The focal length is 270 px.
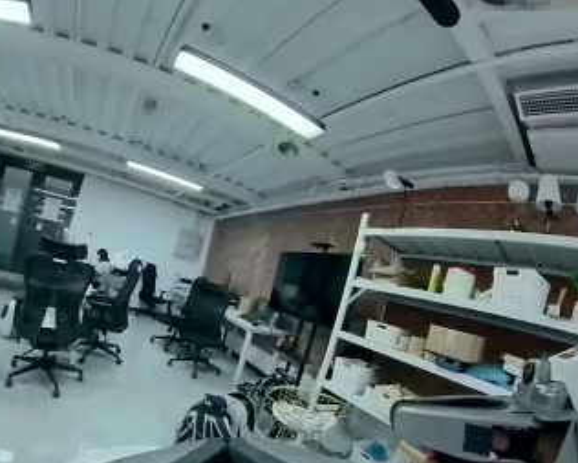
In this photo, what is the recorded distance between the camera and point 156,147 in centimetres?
373.0

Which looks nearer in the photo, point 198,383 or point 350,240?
point 198,383

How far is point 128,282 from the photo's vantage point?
2.482 metres

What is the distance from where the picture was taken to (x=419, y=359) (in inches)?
61.02

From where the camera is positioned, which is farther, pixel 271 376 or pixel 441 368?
pixel 271 376

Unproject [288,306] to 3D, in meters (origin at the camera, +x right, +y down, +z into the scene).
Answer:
(0.007, 0.766, 2.823)

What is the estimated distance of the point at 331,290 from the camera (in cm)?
250.7

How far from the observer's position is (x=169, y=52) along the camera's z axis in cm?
200.6

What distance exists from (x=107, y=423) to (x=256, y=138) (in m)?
2.897

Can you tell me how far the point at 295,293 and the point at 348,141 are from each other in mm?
1627

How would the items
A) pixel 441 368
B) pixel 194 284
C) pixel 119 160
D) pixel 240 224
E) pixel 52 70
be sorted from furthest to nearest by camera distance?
pixel 240 224 > pixel 119 160 > pixel 194 284 > pixel 52 70 > pixel 441 368

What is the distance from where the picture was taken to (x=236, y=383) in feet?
8.877

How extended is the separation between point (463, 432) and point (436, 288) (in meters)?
1.983

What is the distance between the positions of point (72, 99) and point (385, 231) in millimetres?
3476

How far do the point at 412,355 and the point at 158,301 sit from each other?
4.423 m

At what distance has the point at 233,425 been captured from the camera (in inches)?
55.72

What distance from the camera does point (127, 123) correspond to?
10.187 feet

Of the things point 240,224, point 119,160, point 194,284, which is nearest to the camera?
point 194,284

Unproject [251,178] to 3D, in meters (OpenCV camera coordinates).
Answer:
(-0.556, -0.828, 4.359)

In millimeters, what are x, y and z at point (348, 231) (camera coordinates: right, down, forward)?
(656, -9, 3179)

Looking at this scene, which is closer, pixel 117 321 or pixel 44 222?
pixel 117 321

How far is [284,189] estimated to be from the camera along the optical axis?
4488mm

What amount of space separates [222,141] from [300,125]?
154.5cm
